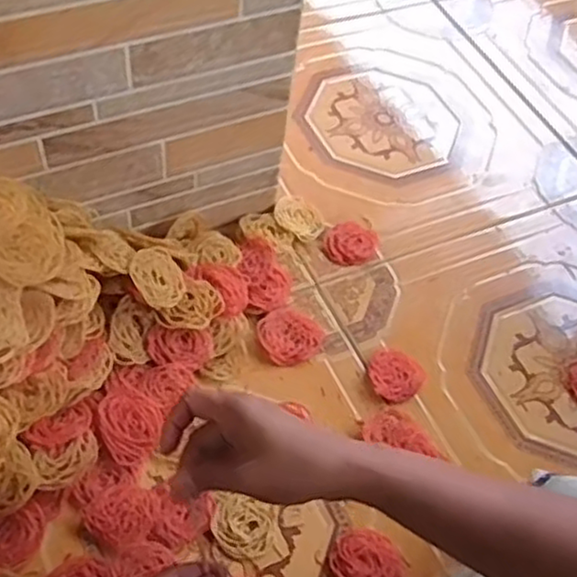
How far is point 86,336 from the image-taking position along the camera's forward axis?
64.2 centimetres

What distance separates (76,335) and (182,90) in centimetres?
23.0

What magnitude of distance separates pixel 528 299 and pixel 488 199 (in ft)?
0.488

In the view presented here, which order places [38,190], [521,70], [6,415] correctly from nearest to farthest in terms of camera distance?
[6,415]
[38,190]
[521,70]

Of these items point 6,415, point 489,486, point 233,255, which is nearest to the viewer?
point 489,486

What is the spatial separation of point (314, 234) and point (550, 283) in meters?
0.265

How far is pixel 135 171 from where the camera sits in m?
0.686

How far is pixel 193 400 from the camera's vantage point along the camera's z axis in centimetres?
48.3

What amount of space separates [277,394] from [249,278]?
12.9 centimetres

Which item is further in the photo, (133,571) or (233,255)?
(233,255)

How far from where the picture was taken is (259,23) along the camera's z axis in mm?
623

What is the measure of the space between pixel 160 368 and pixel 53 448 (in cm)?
12.1

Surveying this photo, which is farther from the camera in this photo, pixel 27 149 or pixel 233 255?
pixel 233 255

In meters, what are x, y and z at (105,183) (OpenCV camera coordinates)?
(-0.170, -0.096, 0.675)

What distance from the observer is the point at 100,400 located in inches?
25.12

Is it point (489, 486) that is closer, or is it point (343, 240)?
point (489, 486)

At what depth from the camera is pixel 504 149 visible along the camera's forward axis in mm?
943

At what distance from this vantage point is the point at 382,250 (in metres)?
0.806

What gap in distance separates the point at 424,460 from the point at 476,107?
0.659 metres

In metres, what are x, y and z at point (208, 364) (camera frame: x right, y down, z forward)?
(-0.077, 0.074, 0.689)

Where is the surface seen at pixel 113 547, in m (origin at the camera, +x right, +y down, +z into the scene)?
(-0.145, 0.214, 0.575)

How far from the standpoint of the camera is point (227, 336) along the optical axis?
2.284 ft

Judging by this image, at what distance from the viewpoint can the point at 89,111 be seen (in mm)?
607
